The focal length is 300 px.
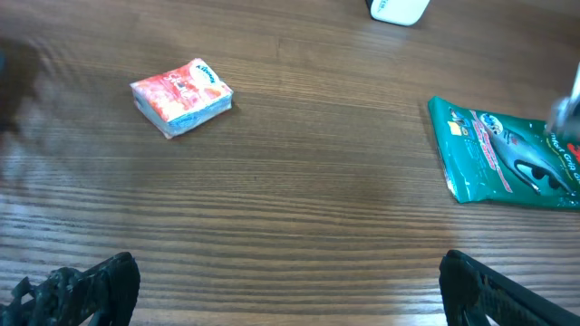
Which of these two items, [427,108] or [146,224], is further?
[427,108]

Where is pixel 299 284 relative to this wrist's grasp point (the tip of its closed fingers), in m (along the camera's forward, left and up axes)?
(0.130, -0.008, -0.059)

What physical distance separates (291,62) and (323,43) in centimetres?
6.9

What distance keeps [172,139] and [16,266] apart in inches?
5.31

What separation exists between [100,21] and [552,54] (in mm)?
755

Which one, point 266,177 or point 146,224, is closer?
point 146,224

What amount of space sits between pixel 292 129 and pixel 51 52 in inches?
9.43

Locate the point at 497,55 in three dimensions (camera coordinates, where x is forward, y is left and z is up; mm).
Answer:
(504, -359, 188)

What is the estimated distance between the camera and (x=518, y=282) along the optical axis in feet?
0.91

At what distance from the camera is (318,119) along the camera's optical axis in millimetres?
318

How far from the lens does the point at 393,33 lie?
45.3cm

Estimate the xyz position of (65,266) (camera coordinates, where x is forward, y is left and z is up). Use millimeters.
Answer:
(192, 149, -68)

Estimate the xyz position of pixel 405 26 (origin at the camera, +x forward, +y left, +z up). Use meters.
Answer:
(0.472, -0.185, 0.222)

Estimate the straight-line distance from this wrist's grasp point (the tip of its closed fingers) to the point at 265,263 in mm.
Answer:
140

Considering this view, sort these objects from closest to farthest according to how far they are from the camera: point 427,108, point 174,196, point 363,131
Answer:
point 174,196
point 363,131
point 427,108

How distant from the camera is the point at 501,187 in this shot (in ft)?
1.04

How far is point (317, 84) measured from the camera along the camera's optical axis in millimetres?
347

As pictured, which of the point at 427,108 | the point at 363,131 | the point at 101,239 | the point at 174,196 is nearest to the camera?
the point at 101,239

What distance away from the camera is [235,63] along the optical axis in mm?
329

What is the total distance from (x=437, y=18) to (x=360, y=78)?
0.27m

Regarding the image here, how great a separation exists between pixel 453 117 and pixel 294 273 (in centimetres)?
27.1

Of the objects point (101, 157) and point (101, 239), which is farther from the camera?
point (101, 157)

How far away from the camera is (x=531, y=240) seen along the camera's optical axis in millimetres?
308

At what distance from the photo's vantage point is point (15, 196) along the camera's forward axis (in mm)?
206

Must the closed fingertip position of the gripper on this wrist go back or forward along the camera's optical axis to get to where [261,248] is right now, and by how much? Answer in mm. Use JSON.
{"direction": "forward", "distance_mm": 137}

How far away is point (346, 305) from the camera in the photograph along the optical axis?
0.742 ft

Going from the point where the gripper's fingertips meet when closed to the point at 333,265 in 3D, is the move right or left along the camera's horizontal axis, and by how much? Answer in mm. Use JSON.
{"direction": "right", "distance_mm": 35}
